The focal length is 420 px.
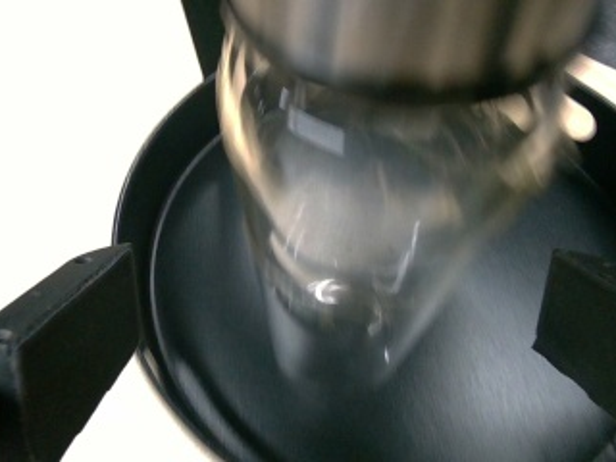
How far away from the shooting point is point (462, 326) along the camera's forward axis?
0.193m

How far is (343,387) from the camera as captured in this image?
179 mm

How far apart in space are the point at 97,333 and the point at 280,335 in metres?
0.123

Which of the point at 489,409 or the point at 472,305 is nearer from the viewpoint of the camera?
the point at 489,409

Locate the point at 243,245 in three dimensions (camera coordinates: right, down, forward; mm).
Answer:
(-33, 7, 215)

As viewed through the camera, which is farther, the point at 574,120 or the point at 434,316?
the point at 574,120

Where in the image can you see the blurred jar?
(372, 193)

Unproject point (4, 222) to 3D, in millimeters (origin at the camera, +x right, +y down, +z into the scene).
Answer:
(-166, -5, 223)

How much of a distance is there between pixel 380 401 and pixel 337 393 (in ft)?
0.059

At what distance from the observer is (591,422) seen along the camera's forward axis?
171 millimetres

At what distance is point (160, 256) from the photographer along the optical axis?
0.210m

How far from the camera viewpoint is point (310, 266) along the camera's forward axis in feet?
0.657

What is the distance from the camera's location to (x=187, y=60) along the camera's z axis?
29.4 cm

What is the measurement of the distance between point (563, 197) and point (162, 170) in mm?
213

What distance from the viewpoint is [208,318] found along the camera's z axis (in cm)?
19.4

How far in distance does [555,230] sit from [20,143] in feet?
1.027

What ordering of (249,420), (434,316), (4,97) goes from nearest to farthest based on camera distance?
(249,420), (434,316), (4,97)

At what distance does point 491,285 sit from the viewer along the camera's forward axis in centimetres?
20.3
